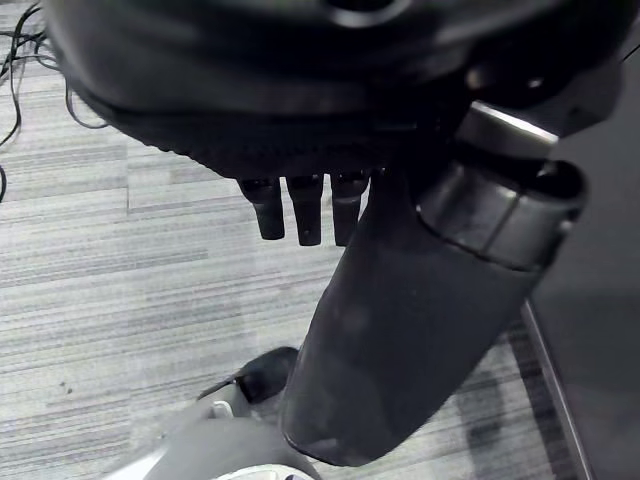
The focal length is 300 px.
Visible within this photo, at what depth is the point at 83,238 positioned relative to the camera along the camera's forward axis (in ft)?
1.818

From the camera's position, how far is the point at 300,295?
1.865 ft

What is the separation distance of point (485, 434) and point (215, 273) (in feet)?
1.859

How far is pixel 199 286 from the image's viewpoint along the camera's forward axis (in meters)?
0.551

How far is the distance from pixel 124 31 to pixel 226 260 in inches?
21.96

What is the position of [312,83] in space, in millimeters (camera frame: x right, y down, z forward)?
(-3, -27, 49)

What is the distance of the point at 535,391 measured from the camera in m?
0.572

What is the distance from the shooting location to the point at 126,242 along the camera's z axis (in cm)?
56.1

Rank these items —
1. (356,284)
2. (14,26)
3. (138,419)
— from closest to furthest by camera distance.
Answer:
(356,284)
(138,419)
(14,26)

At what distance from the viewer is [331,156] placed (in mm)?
72

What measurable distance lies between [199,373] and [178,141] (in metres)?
0.538

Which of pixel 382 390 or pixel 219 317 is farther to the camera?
pixel 219 317

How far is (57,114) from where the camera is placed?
0.619 m

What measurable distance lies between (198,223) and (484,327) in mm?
607

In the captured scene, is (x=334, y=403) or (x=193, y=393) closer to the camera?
(x=334, y=403)

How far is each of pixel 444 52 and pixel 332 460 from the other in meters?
0.099

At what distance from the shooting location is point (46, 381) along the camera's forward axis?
0.485 m

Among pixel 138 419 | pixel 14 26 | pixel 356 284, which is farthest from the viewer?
pixel 14 26

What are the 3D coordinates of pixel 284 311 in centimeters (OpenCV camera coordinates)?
(-9.0, 10.7, 55.7)

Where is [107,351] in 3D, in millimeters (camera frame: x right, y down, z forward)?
(-375, 163, 507)

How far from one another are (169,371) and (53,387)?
0.178 m

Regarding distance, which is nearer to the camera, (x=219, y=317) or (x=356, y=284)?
(x=356, y=284)

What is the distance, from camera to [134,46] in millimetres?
43
